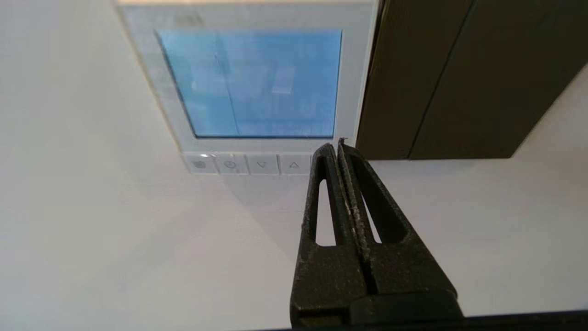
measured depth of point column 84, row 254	27.4 cm
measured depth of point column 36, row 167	19.3 cm
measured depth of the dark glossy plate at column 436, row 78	12.1 cm
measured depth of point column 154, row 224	23.8 cm
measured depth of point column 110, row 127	16.5 cm
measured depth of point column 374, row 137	14.4 cm
